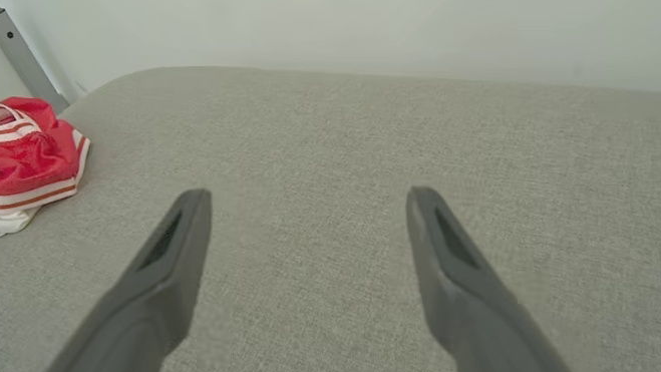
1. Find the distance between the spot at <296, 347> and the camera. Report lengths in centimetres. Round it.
The spot at <296, 347> sits about 23 cm away.
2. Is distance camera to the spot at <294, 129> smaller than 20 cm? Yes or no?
No
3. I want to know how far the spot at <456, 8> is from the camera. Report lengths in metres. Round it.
Somewhere near 0.51 m.
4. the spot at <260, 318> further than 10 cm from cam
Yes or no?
Yes
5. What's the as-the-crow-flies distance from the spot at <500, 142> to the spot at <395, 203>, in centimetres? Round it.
The distance is about 8 cm.
